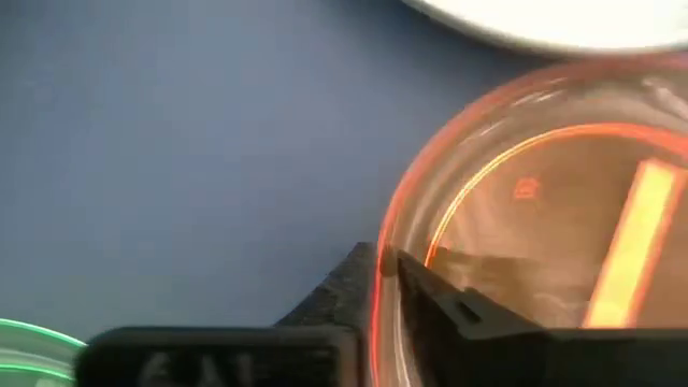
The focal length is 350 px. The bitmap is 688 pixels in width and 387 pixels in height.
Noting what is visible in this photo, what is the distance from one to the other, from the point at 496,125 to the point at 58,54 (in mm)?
136

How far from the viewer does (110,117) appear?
0.11 m

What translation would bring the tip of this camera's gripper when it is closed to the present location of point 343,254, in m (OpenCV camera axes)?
(-0.011, 0.000, 0.003)

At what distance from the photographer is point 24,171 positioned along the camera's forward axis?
0.10 m

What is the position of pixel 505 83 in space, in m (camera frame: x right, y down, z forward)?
(0.055, -0.038, 0.117)

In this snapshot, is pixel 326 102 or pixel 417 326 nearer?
pixel 417 326

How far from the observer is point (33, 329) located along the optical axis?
102mm

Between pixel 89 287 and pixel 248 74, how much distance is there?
8.4cm

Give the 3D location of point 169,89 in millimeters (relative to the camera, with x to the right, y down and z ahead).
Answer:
(-56, -34, 111)

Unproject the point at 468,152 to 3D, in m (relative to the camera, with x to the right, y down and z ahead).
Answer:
(0.038, -0.013, 0.107)

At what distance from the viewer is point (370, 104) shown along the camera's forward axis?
0.383 feet

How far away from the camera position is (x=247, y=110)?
11.3cm

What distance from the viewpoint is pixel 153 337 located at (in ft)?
0.12

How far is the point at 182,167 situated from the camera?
11.1 centimetres

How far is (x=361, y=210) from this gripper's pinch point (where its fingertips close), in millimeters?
16

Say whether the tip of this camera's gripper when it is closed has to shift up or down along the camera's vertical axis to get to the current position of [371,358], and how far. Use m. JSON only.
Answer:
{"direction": "down", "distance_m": 0.031}

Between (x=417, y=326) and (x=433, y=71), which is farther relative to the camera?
(x=433, y=71)

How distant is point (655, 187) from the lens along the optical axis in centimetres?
10.5

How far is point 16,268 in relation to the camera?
4.11 inches

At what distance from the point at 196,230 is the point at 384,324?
66 millimetres

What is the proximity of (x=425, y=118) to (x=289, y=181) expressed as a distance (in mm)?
50

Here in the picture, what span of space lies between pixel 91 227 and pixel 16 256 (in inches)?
0.88

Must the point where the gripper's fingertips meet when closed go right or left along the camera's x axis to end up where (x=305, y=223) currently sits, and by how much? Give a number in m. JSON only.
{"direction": "left", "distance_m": 0.023}
